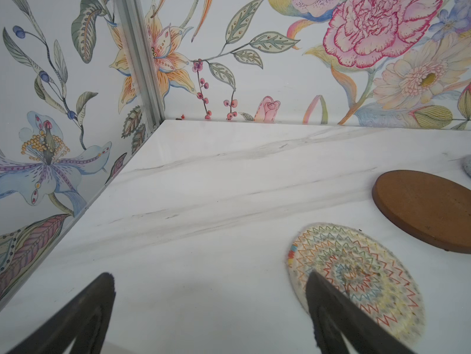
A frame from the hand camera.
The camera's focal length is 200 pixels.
which way to nudge the arm for the plain dark brown disc coaster near (435, 209), left or right -> Right, that's it.
distance left right from fingers to the tan flower-shaped coaster near (333, 250)? -> Roughly 4.9 inches to the right.
The plain dark brown disc coaster near (435, 209): still ahead of the fingertips after they advance 7 inches in the direction they face? -> nope
